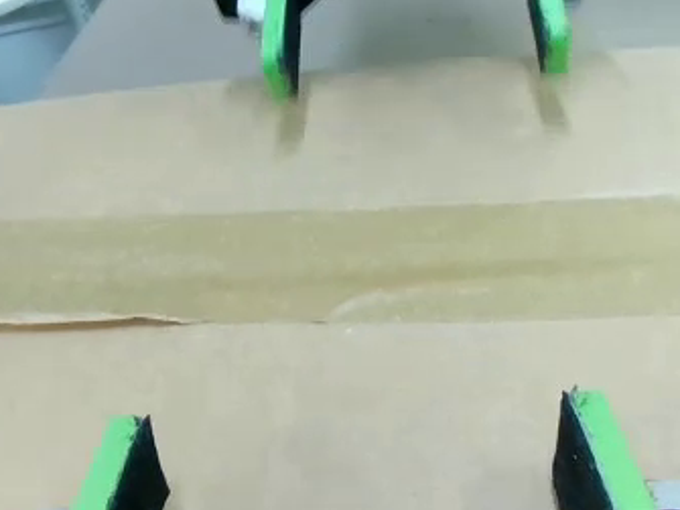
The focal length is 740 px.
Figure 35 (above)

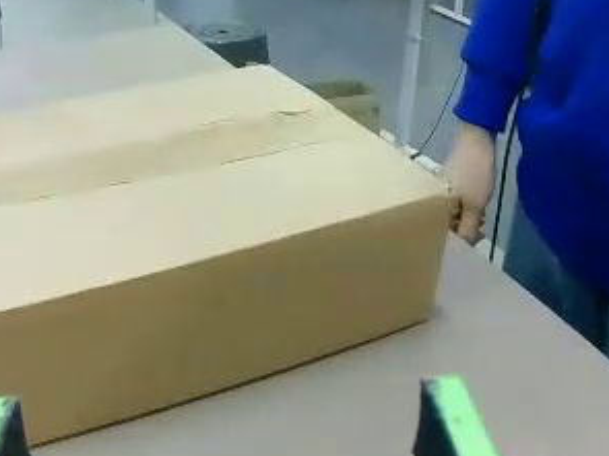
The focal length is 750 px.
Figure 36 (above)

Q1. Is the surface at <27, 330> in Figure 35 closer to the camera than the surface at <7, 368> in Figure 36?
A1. Yep

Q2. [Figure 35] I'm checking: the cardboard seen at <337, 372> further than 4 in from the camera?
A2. Yep

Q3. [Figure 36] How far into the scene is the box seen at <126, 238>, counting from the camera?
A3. Roughly 15.3 in

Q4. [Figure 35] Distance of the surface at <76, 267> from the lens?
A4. Roughly 8.7 in

